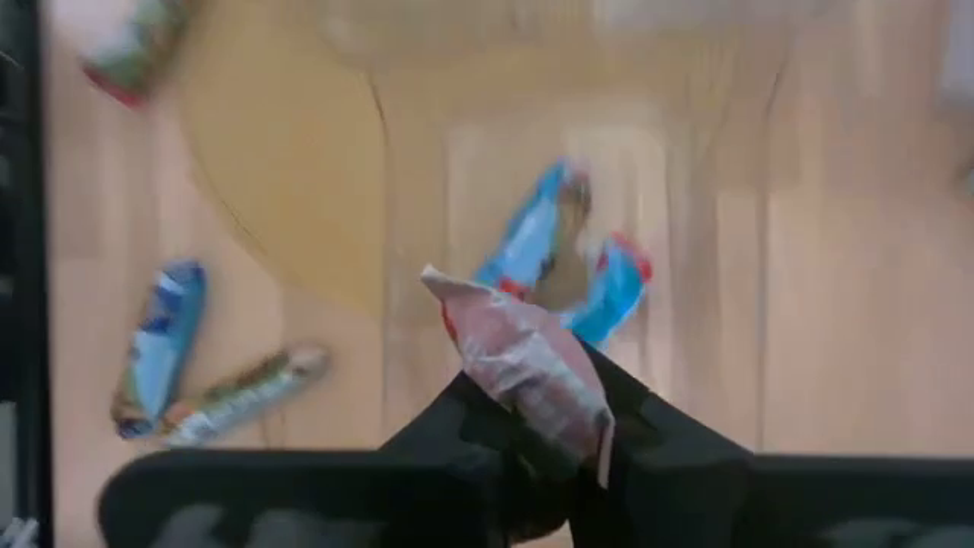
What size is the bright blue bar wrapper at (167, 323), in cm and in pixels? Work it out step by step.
True span ≈ 12.6 cm
Edge pixels: (128, 437), (190, 261)
Span in the image = √((190 - 128)² + (437 - 261)²) = 187 px
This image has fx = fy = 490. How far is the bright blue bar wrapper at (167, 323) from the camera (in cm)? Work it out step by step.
Depth = focal length · true span / span in the image = 490 · 12.6 / 187 = 33.0 cm
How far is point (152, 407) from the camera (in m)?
0.32
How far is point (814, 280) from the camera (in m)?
0.27
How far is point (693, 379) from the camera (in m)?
0.28
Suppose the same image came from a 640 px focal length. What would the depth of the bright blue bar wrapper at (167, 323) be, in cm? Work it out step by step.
Depth = focal length · true span / span in the image = 640 · 12.6 / 187 = 43.1 cm
